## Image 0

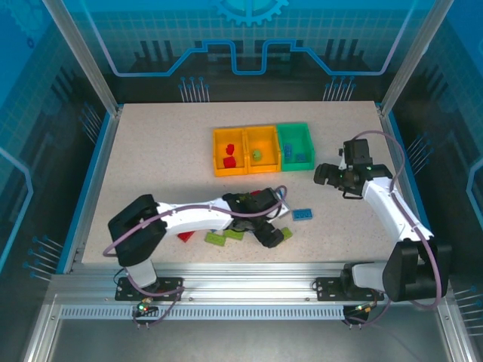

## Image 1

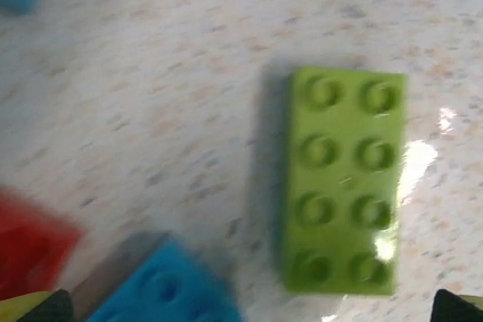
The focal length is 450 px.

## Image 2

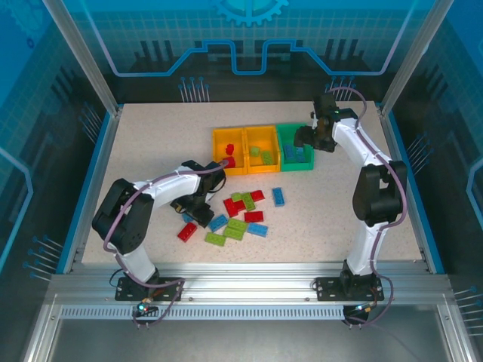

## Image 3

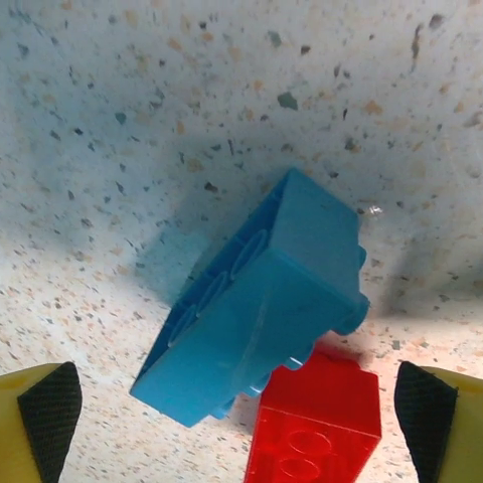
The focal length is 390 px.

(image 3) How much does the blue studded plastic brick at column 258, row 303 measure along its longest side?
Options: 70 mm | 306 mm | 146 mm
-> 70 mm
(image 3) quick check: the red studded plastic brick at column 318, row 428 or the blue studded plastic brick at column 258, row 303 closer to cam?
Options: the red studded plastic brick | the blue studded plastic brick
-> the blue studded plastic brick
